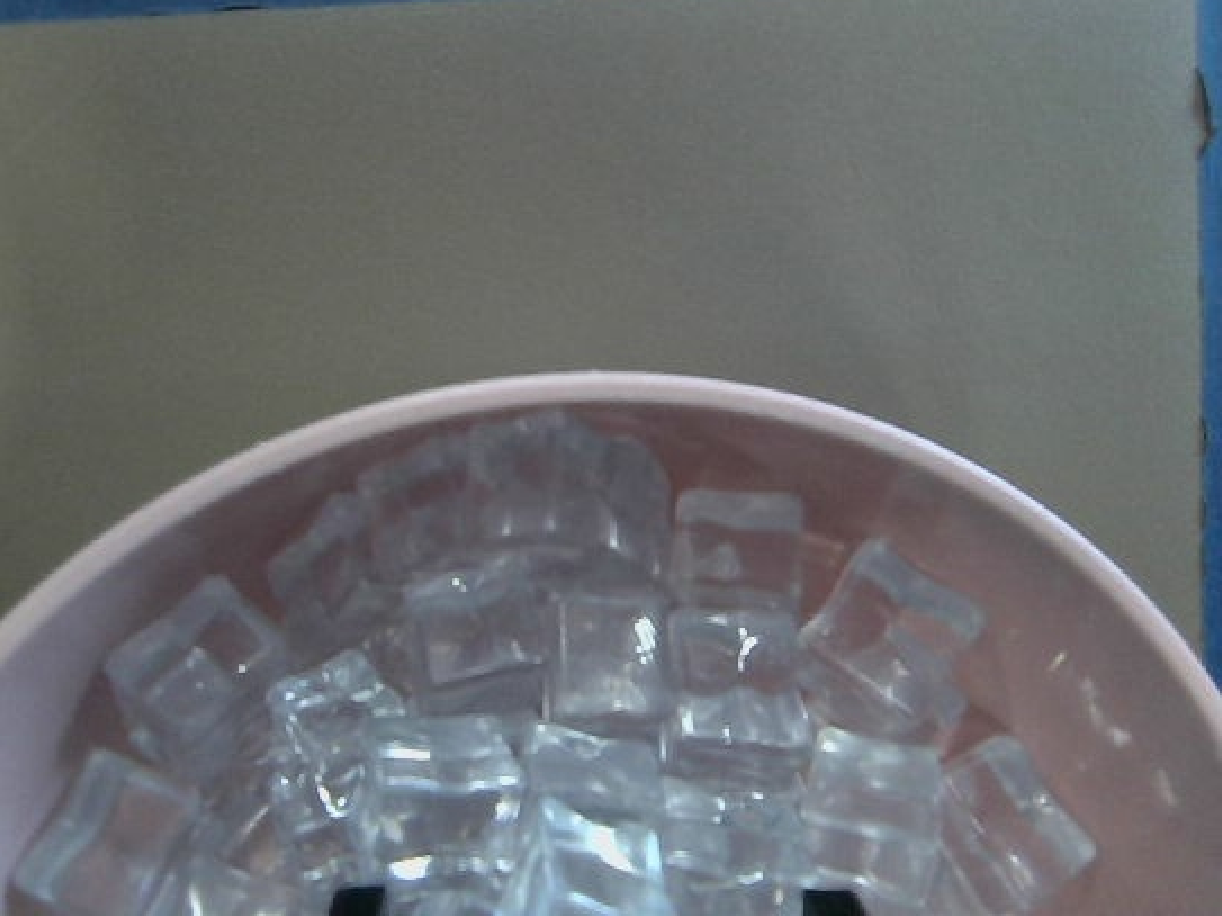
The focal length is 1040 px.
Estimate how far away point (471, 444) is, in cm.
16.1
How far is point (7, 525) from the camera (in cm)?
22.0
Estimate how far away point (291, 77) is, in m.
0.216
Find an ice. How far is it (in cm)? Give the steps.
Position in the image: (100, 860)
Endpoints: (55, 816), (162, 873)
Size in pixels = √((162 - 55)² + (873 - 816)²) = 121 px
True size ≈ 2.0 cm
Depth = focal length × true size / size in pixels = 1040 × 2.0 / 121 = 17.2 cm
